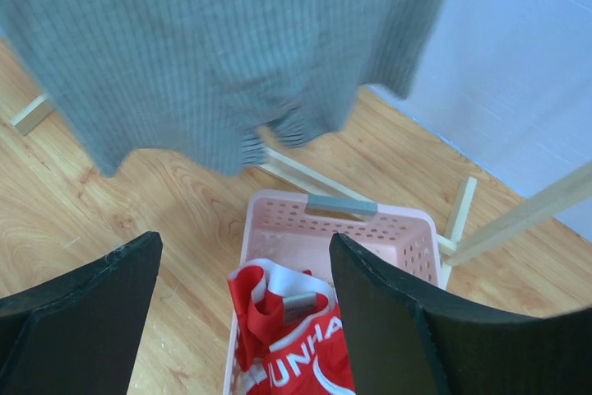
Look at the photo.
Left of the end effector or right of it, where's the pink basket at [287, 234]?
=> right
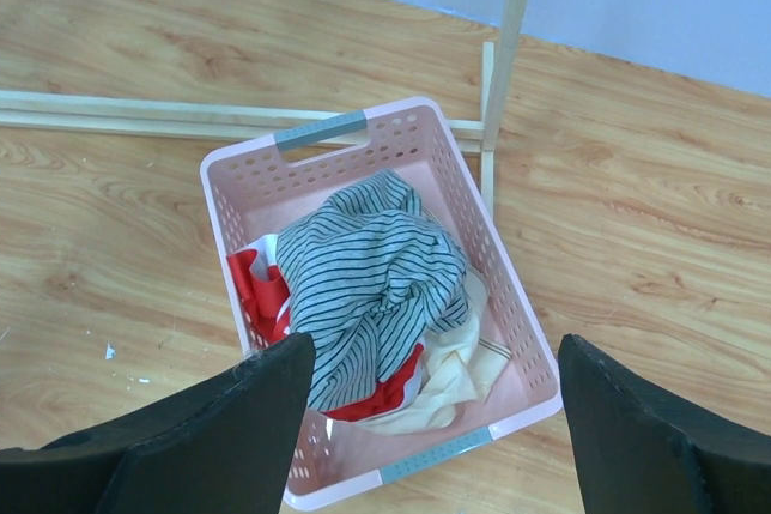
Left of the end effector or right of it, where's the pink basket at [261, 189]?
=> left
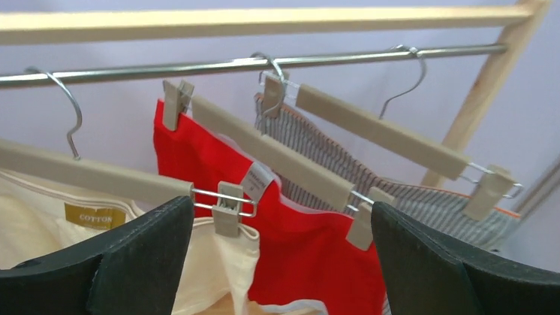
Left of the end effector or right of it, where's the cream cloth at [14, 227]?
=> left
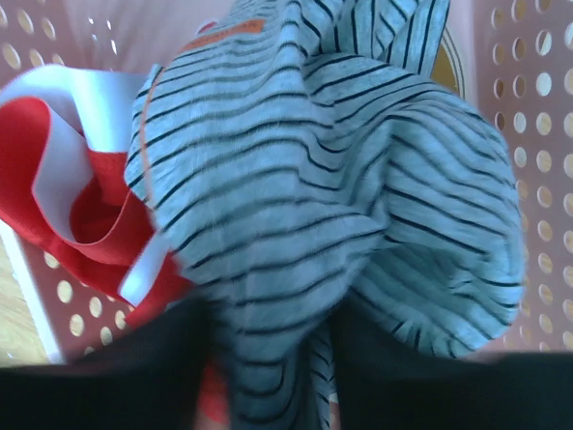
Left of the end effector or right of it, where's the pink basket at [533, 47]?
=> right
